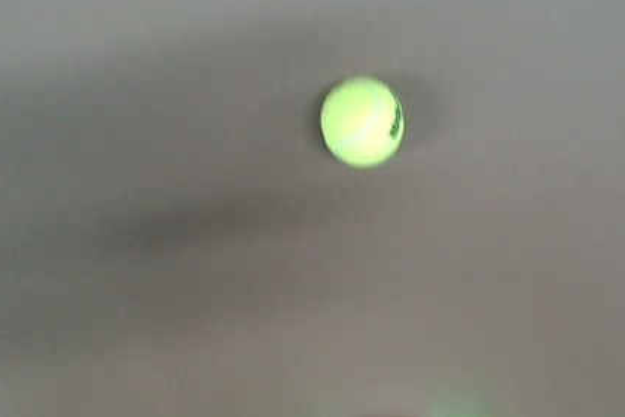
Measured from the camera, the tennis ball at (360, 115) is 44.3 cm away.
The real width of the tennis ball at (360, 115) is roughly 6.3 cm.
